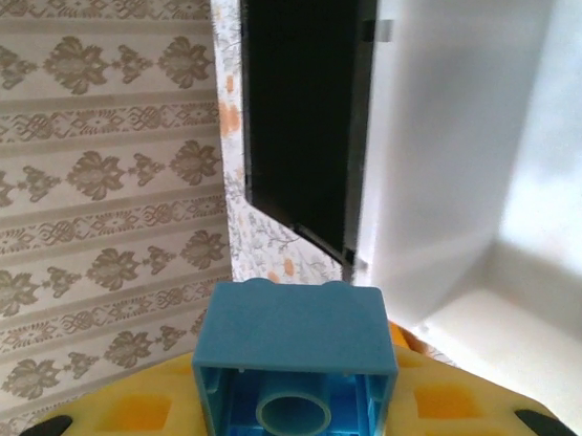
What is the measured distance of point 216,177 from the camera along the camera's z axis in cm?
63.3

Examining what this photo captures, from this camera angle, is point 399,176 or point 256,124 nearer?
point 399,176

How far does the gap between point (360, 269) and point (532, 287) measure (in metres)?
0.085

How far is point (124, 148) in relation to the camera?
21.86 inches

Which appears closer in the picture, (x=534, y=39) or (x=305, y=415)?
(x=305, y=415)

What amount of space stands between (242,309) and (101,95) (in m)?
0.534

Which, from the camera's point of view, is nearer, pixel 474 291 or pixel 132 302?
pixel 474 291

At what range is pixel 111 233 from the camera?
0.581m

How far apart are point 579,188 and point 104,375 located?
2.227 ft

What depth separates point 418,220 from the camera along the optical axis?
16.7 cm

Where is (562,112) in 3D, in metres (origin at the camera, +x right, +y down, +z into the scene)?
(0.109, -0.042, 0.162)

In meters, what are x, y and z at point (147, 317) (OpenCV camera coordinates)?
(-0.227, 0.157, 0.646)

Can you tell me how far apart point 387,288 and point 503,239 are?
0.222 ft

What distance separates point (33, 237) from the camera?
1.750 feet

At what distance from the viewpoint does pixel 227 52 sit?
46.1cm

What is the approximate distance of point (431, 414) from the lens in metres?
0.070

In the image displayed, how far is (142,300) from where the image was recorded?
633 mm

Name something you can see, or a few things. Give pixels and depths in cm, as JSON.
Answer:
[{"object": "blue brick", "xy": [295, 335], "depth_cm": 7.1}]
